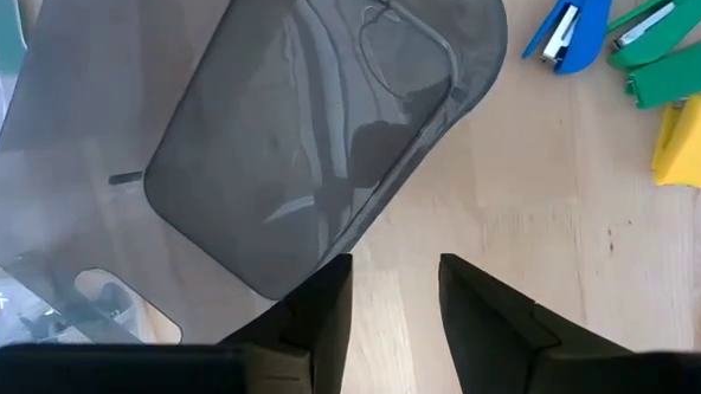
further back: the point at (218, 89) or the point at (50, 195) - The point at (50, 195).
closer to viewer the point at (550, 64) vs the point at (119, 166) - The point at (550, 64).
camera range to the point at (635, 53) - 154 millimetres.
the point at (227, 149) to the point at (550, 64) dist - 173 millimetres.
real distance the point at (698, 241) to the point at (50, 195) - 377 millimetres.
the point at (698, 241) distance from viewpoint - 176 millimetres.
the point at (227, 149) camera distance - 222 millimetres.
